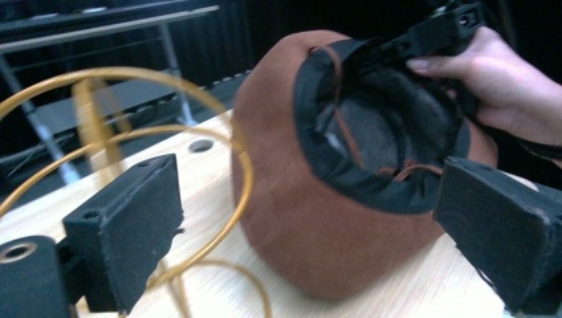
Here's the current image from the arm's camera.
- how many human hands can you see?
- there's just one hand in view.
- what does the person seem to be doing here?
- handling a hat with a hand-held gripper
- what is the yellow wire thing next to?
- a reddish-brown hat
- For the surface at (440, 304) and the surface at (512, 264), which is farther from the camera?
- the surface at (440, 304)
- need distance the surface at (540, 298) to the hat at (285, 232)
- 204 millimeters
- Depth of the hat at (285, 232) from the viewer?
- 259 millimeters
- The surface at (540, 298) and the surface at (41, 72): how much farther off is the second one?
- 1386 millimeters
